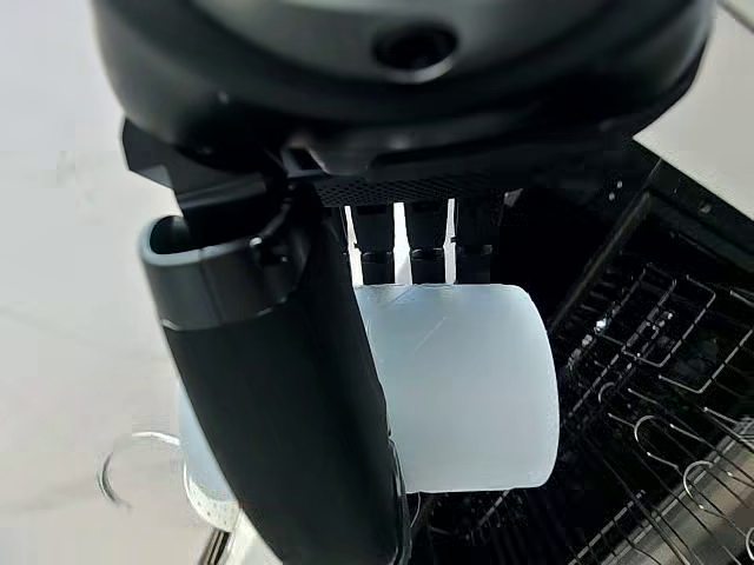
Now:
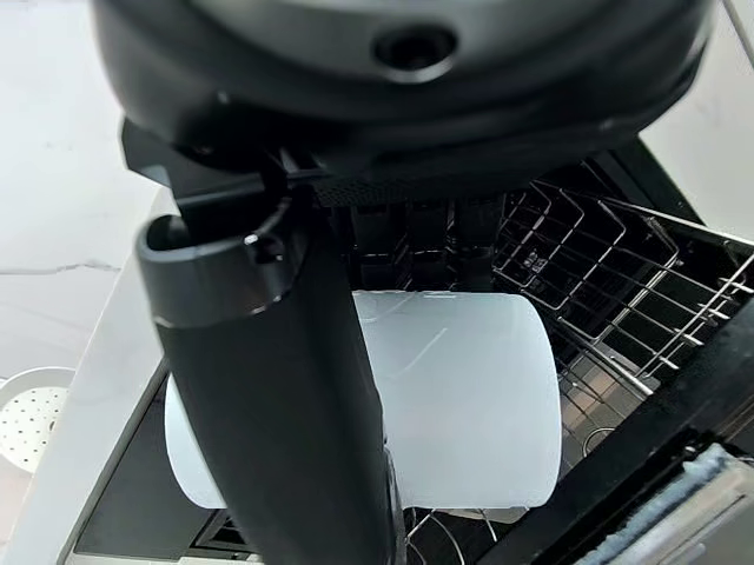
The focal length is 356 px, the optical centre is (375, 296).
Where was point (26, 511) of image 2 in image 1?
out of view
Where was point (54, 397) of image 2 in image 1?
hidden
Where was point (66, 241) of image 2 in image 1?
hidden
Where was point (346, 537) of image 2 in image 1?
on the gripper
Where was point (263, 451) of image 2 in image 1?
on the gripper
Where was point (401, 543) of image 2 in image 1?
on the gripper
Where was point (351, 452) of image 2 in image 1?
on the gripper
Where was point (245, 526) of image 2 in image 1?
on the gripper
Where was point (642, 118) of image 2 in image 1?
on the gripper
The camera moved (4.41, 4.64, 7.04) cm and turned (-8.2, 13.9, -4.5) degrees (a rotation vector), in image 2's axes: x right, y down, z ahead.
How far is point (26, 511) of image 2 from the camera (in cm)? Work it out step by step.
In image 1: out of view, so can't triangulate
Depth ~ 27.2 cm
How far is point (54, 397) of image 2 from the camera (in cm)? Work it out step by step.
In image 1: hidden, so can't triangulate
Depth ~ 56.5 cm
